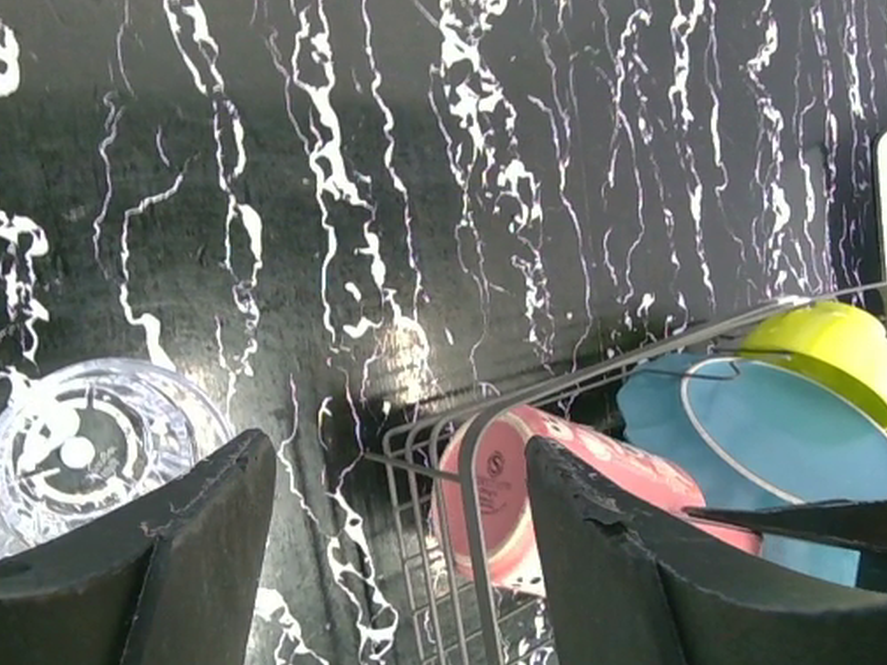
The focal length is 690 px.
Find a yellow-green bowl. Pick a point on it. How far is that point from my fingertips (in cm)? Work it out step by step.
Where the fingertips would meet: at (403, 447), depth ≈ 14.9 cm
Yellow-green bowl: at (829, 342), depth ≈ 43.8 cm
Forward = object depth − fingertip depth = 43.8 − 14.9 = 28.9 cm
Right of the fingertips ≈ 27.1 cm
Down from the fingertips ≈ -3.0 cm
Total distance = √(forward² + right² + down²) = √(28.9² + 27.1² + (-3.0)²) = 39.7 cm
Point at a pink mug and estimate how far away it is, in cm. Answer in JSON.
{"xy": [653, 479], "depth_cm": 31.9}
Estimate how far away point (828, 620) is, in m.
0.05
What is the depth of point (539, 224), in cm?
45.3
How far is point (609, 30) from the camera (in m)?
0.49
